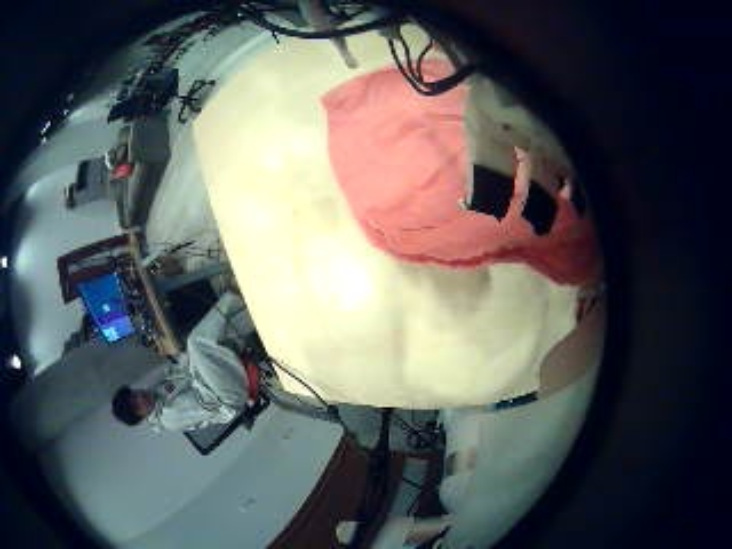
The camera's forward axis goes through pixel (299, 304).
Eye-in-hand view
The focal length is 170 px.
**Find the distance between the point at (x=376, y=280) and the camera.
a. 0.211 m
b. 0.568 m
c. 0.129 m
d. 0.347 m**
a

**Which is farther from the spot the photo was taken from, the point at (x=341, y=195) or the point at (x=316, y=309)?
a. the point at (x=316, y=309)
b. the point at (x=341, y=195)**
a

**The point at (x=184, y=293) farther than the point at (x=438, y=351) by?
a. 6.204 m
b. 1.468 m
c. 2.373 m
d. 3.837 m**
b

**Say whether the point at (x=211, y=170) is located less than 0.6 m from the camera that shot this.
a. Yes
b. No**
a

